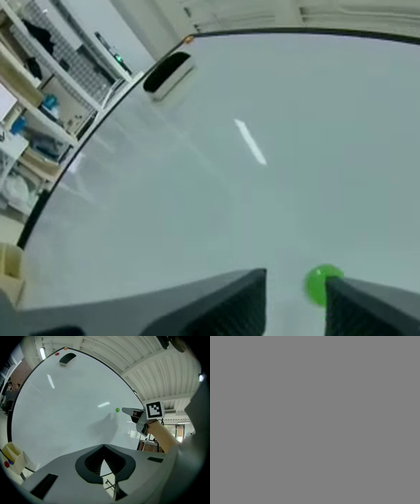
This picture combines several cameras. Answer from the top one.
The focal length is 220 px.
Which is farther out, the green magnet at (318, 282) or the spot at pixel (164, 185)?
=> The spot at pixel (164, 185) is farther.
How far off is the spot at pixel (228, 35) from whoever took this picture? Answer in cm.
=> Approximately 47.2 centimeters.
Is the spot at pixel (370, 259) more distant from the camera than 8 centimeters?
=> yep
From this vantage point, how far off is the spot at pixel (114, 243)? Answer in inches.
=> It's about 11.6 inches away.
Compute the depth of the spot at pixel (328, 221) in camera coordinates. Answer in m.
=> The depth is 0.152 meters.
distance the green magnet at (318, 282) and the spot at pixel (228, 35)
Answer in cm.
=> roughly 52.2 centimeters
